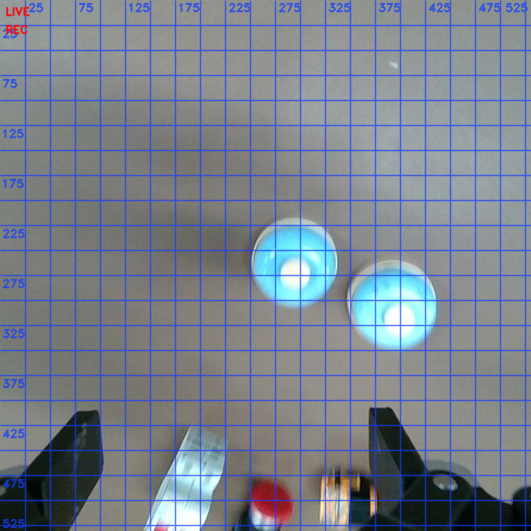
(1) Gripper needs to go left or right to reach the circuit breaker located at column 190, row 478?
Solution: left
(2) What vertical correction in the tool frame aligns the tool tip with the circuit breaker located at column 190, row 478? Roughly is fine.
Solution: down 135 mm
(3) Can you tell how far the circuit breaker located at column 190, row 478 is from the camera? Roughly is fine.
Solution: about 346 mm
